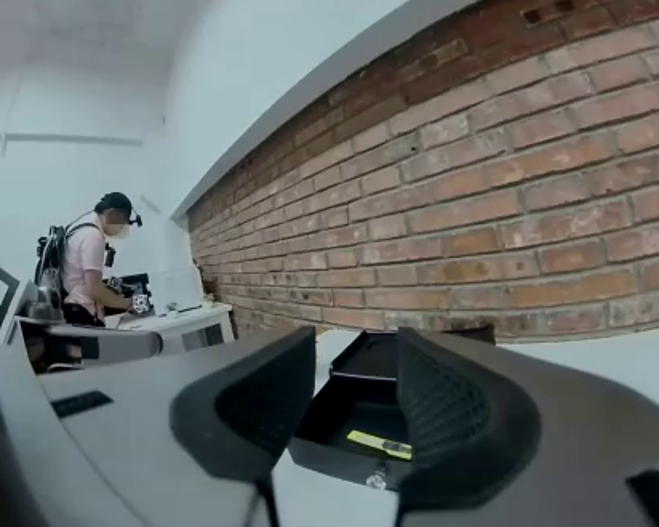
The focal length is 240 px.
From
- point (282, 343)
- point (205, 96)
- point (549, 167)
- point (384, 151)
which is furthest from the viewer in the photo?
point (205, 96)

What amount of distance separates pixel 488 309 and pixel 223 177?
4.356 ft

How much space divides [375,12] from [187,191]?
1329mm

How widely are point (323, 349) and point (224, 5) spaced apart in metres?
1.653

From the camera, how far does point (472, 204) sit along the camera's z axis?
1.340 feet

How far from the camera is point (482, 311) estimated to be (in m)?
0.437

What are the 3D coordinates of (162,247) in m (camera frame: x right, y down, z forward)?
(-1.367, -0.083, 1.806)

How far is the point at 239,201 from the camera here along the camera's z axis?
3.647 ft

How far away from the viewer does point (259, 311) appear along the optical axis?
3.649 feet

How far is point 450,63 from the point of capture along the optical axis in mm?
357

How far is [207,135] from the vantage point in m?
0.973

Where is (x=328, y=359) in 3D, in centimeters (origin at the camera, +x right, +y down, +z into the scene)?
(-0.4, 22.6, 56.7)

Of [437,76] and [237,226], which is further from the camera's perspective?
[237,226]

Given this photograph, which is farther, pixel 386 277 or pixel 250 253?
pixel 250 253

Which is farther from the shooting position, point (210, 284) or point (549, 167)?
point (210, 284)

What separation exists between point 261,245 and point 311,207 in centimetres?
36.2

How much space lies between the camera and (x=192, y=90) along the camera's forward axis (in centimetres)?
113.8

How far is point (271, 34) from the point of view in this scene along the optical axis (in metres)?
0.546

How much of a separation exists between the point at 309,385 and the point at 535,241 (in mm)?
447

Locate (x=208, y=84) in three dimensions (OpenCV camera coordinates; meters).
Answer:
(-0.633, -0.853, 0.940)

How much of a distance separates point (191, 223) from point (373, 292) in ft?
5.725

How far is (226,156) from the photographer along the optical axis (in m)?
0.882

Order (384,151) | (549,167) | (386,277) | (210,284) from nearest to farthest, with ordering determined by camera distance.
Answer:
(549,167)
(384,151)
(386,277)
(210,284)
